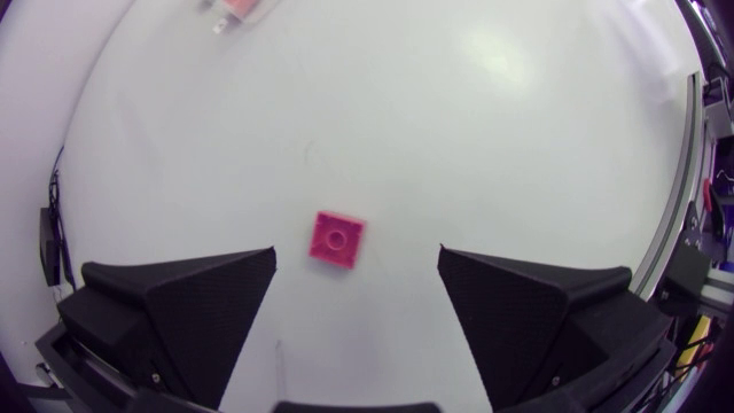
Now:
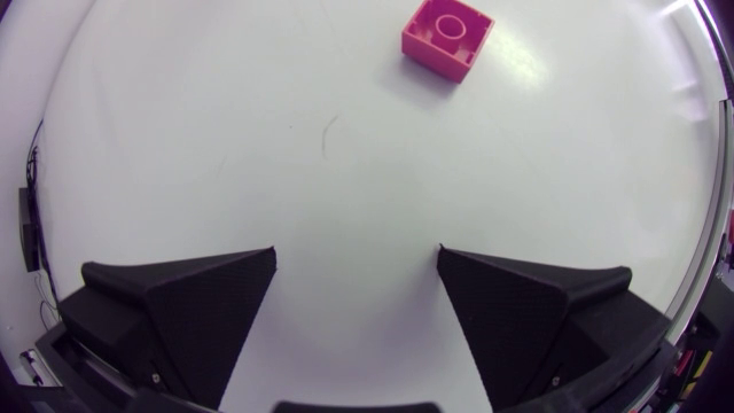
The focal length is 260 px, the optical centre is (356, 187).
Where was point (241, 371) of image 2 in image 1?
[255, 327]
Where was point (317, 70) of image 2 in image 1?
[299, 111]
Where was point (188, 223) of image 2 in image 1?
[219, 216]
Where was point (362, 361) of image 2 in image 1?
[340, 306]
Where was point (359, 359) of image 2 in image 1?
[338, 304]
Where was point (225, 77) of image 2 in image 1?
[240, 116]
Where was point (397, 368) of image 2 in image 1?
[365, 311]
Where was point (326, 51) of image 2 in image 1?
[304, 97]
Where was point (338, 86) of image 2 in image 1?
[313, 120]
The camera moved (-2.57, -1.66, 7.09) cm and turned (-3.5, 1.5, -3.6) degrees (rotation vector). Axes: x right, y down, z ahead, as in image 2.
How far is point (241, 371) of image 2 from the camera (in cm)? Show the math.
Same point in image 1: (255, 327)
Lens distortion: too large to triangulate
Depth by eye ≈ 13.2 cm
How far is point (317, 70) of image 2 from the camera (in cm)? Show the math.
Same point in image 1: (299, 111)
Lens distortion: too large to triangulate
Depth by eye ≈ 12.0 cm
